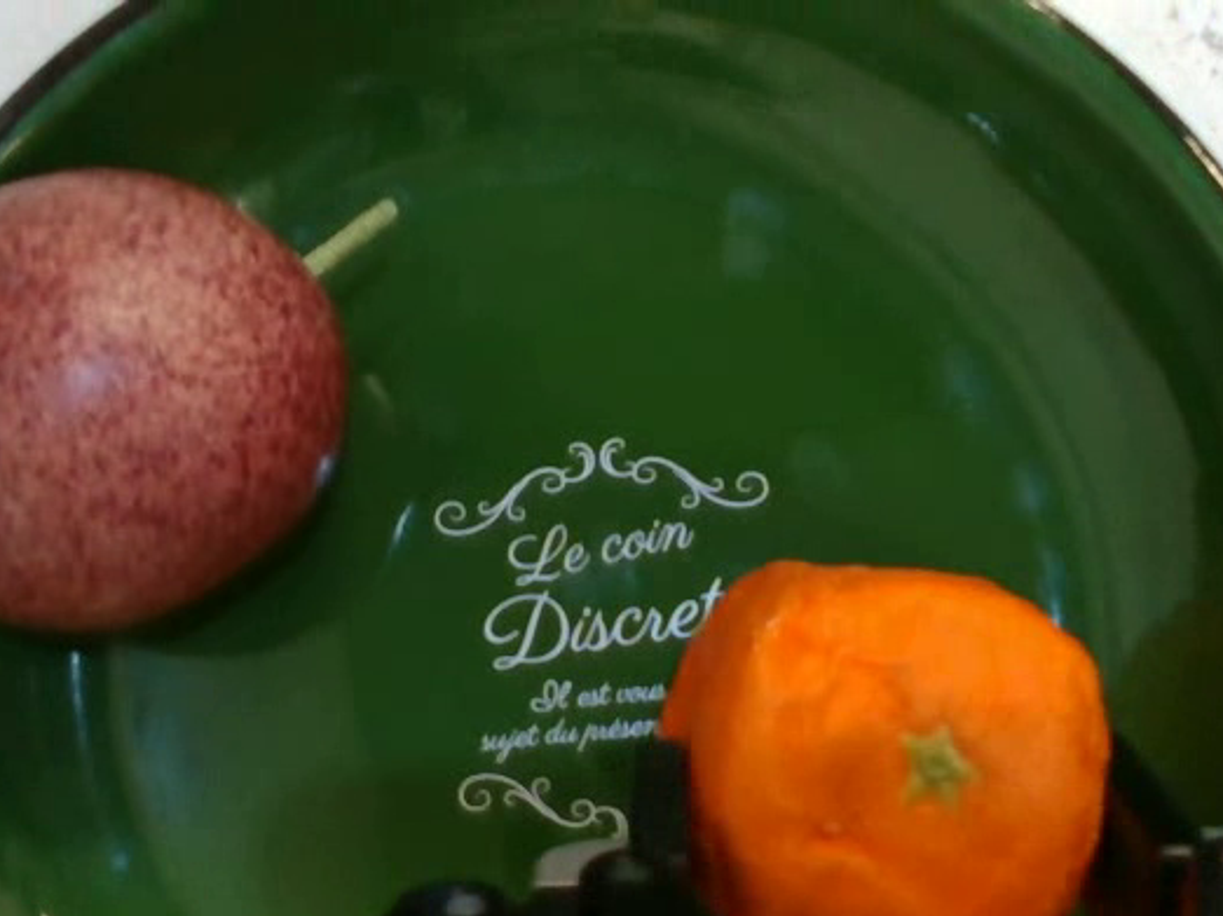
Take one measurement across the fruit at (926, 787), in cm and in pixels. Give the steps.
Real size ≈ 4.7 cm
Opposite edges: (690, 764), (1103, 805)
Size in pixels = √((1103 − 690)² + (805 − 764)²) = 415 px
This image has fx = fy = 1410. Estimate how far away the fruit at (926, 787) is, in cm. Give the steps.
Distance = focal length × real size / size in pixels = 1410 × 4.7 / 415 = 16.0 cm
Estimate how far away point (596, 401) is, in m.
0.23
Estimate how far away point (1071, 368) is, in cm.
22.7
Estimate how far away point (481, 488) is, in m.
0.23
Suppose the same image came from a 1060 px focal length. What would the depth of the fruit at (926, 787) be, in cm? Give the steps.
Distance = focal length × real size / size in pixels = 1060 × 4.7 / 415 = 12.0 cm
